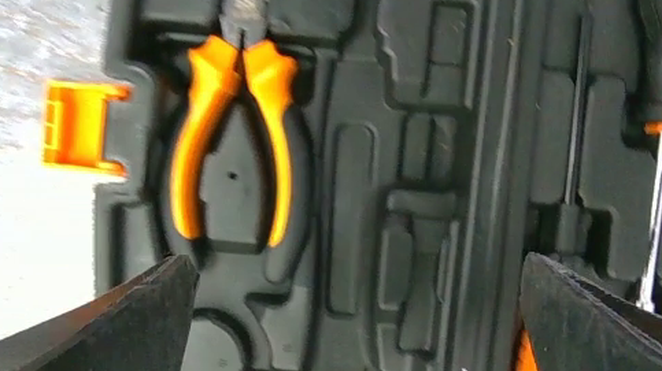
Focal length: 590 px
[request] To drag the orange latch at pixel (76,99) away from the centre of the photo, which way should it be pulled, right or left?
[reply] left
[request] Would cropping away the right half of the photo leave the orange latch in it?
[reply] yes
